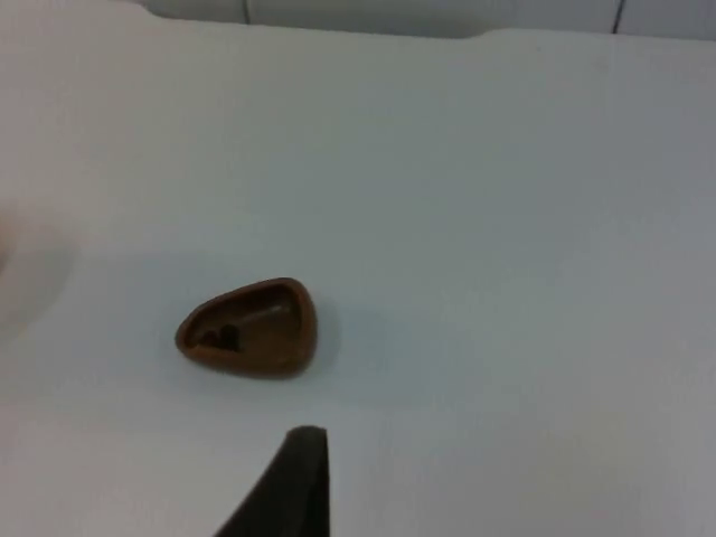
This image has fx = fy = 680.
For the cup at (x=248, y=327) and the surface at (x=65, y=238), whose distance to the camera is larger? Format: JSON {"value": "surface at (x=65, y=238)"}
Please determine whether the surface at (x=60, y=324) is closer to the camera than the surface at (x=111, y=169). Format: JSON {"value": true}
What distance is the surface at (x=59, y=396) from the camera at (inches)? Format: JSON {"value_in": 17.9}
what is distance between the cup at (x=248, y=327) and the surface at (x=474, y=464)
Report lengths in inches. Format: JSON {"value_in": 7.0}
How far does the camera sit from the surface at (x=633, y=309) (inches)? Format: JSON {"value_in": 18.7}
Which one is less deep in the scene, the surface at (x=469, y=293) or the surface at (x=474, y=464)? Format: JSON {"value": "surface at (x=474, y=464)"}
